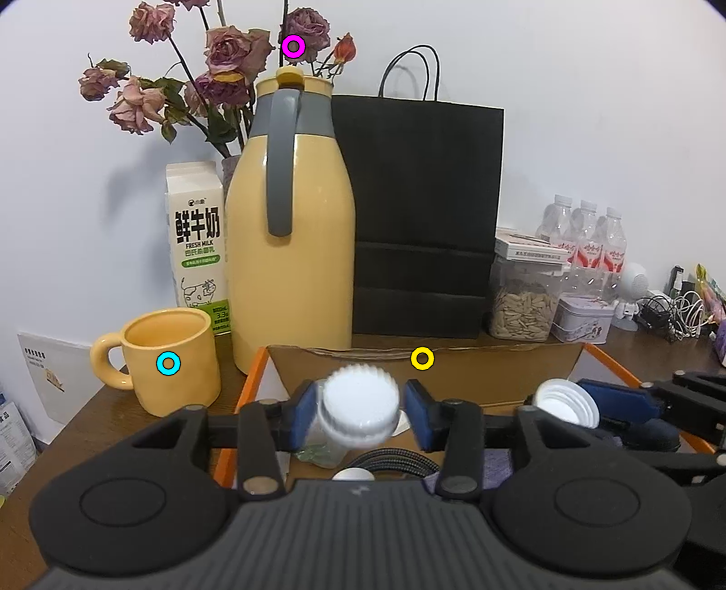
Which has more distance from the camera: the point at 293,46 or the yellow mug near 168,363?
the point at 293,46

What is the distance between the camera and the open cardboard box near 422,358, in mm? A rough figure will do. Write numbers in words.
two hundred eighty-nine millimetres

